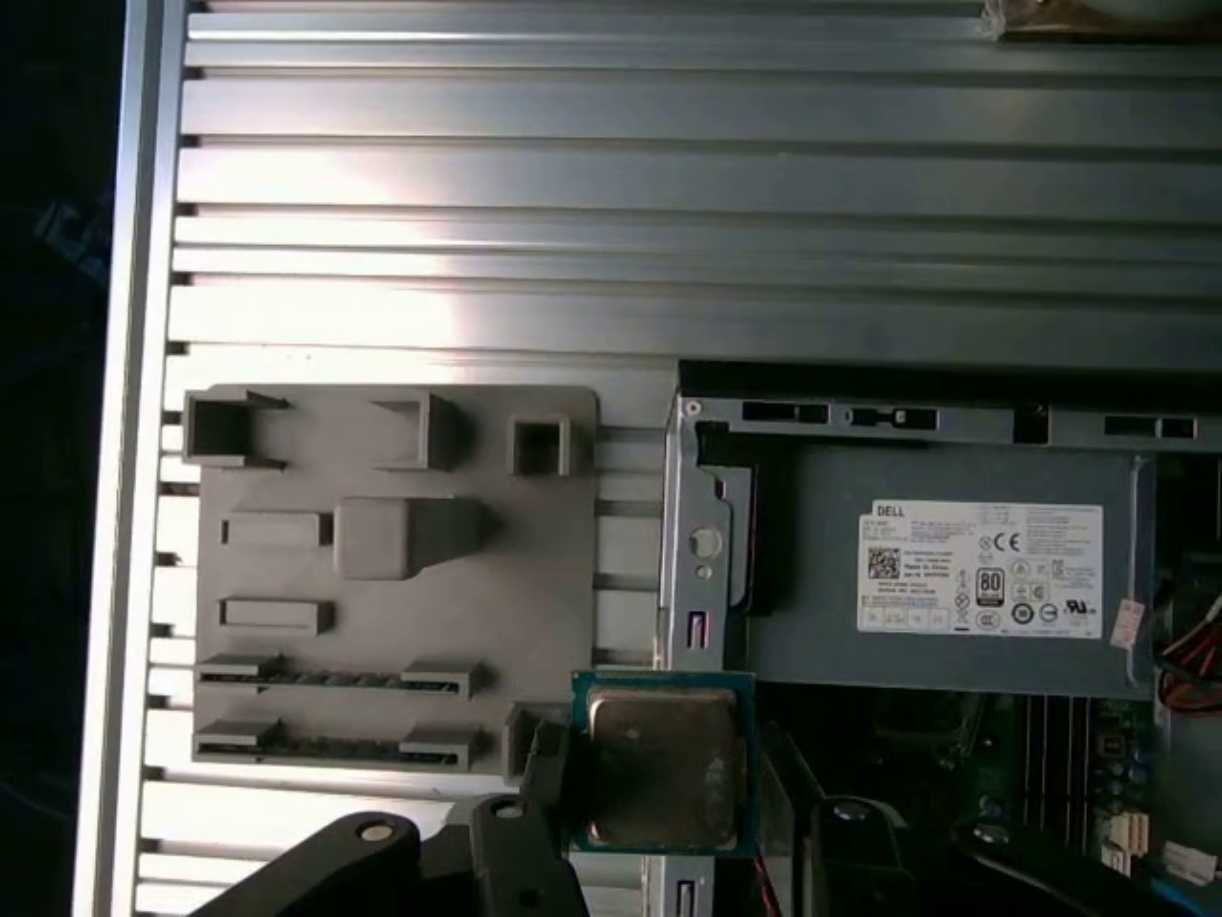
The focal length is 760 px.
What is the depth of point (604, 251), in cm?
41.5
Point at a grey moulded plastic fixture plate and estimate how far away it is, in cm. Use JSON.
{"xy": [392, 575], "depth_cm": 26.7}
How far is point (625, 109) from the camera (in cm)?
41.6
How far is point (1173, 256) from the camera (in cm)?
39.6
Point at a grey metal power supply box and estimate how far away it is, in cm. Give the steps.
Position in the image: (953, 575)
Edge pixels: (800, 560), (1153, 577)
Size in the image = √((1153 - 800)² + (577 - 560)²) = 353 px
Real size ≈ 11.2 cm
Distance from the camera = focal length · real size / size in the image = 760 · 11.2 / 353 = 24.1 cm
